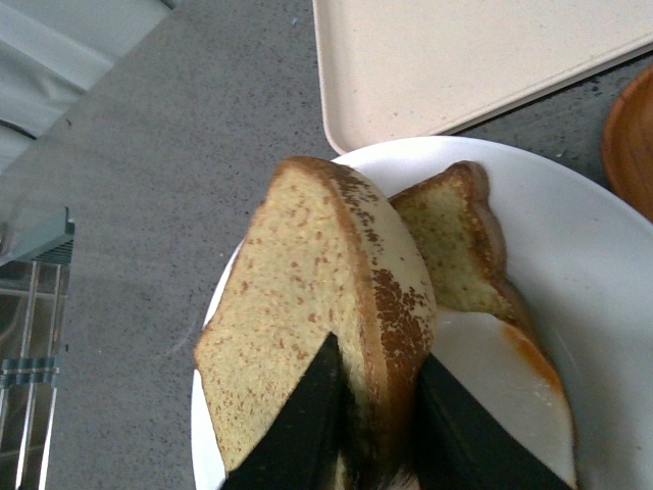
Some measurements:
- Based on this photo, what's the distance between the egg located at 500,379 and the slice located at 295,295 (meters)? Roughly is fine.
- Approximately 0.06 m
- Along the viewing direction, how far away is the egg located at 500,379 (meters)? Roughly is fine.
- Approximately 0.11 m
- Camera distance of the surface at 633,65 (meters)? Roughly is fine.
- Approximately 0.15 m
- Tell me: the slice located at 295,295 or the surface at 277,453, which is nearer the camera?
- The surface at 277,453
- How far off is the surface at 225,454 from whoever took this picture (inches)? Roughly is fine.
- Approximately 6 in
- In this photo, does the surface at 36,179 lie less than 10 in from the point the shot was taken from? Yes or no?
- No
